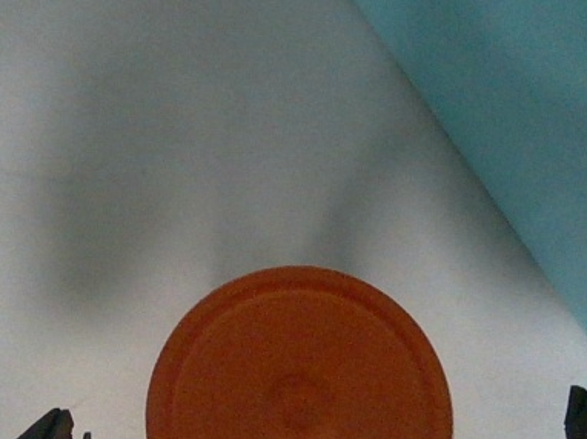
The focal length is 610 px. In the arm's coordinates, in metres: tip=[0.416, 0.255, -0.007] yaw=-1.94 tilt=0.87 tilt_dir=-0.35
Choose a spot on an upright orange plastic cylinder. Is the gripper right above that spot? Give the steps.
Upright orange plastic cylinder: at (300, 421)
Spot straight below the gripper: (294, 414)
Offset right in the picture ≈ 0.000 m
Offset up in the picture ≈ -0.002 m
Picture right, in the arm's axes = (cos(yaw), sin(yaw)) = (cos(-1.94), sin(-1.94)) = (-0.361, -0.933)
Picture up, in the arm's axes = (-sin(yaw), cos(yaw)) = (0.933, -0.361)
Move = offset right * picture right + offset up * picture up = 0.000 * (-0.361, -0.933) + (-0.002) * (0.933, -0.361) = (-0.002, 0.001) m
New position = tip + move = (0.416, 0.255) + (-0.002, 0.001) = (0.414, 0.256) m
Length of the move = sqrt((-0.002)^2 + 0.001^2) = 0.002 m
Lined up (within 0.02 m)? 0.002 < 0.02, so yes
